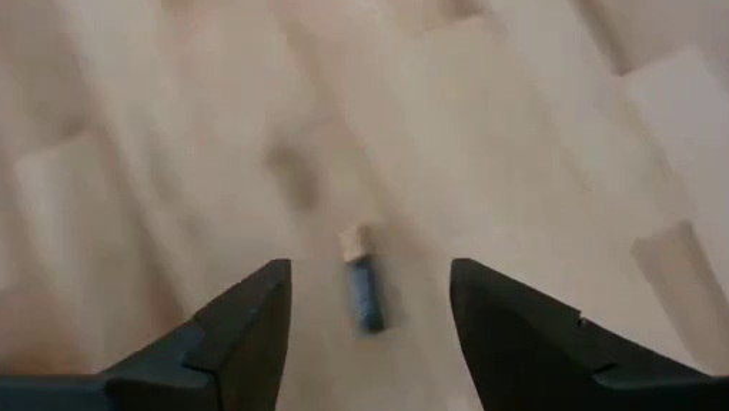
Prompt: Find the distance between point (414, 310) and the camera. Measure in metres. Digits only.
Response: 0.197

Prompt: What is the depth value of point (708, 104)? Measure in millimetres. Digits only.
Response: 231

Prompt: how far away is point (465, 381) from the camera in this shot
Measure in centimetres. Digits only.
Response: 19.5

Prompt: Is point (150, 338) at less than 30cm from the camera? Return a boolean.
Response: true

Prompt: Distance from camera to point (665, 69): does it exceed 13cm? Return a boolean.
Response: true

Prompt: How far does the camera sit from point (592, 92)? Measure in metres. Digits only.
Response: 0.224

